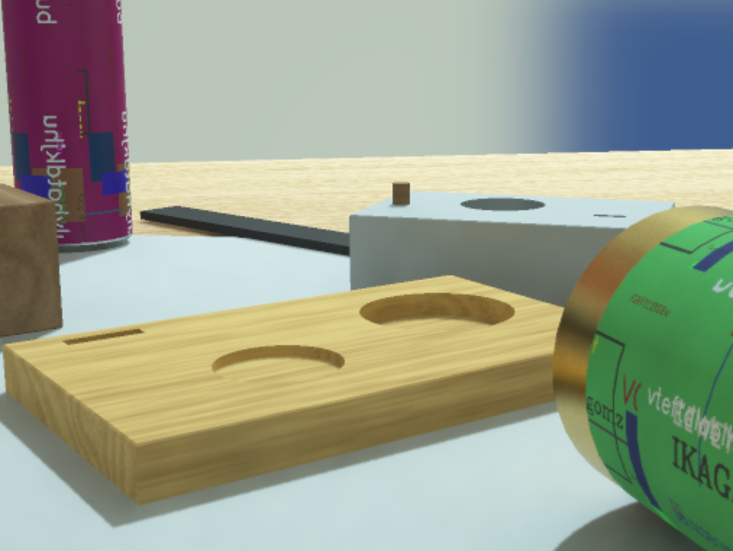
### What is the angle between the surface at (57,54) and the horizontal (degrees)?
approx. 90 deg

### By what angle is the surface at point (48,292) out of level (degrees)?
approx. 90 deg

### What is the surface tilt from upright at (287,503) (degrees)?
approx. 90 deg

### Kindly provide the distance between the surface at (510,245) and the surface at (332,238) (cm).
approx. 14 centimetres

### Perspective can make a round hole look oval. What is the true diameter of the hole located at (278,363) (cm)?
approx. 4 centimetres

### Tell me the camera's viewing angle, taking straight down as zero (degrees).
approx. 78 deg

